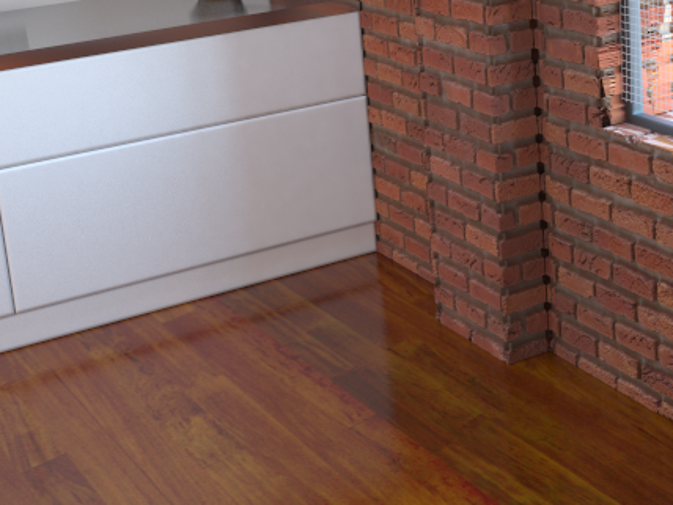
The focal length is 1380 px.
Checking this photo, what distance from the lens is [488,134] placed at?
3571 millimetres

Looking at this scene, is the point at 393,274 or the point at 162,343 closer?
the point at 162,343

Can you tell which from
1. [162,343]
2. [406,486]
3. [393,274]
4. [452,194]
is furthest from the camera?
[393,274]

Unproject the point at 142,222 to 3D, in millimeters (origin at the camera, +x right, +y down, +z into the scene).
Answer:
(-573, -96, 4262)

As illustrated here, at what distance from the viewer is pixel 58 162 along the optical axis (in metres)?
4.10

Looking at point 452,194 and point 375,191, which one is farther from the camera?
point 375,191

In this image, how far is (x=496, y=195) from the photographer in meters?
3.61

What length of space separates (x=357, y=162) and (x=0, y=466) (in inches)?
60.2

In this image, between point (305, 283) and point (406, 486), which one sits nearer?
point (406, 486)

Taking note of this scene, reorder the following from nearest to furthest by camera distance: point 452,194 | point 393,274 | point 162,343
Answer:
point 452,194 → point 162,343 → point 393,274

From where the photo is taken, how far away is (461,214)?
383 cm

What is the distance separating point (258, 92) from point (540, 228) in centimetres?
108

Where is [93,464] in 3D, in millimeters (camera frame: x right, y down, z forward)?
(-573, 500, 3511)

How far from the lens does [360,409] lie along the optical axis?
3.62 metres

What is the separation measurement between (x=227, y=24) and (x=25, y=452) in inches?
54.0

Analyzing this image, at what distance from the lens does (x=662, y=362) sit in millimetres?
3342

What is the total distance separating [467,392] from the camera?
3.64 meters

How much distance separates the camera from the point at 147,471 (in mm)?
3449

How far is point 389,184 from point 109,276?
908mm

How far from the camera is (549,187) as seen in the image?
142 inches

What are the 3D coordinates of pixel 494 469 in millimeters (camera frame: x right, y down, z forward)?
(368, 499, 3260)

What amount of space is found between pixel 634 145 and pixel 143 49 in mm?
1572

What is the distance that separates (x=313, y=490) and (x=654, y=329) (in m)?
0.89
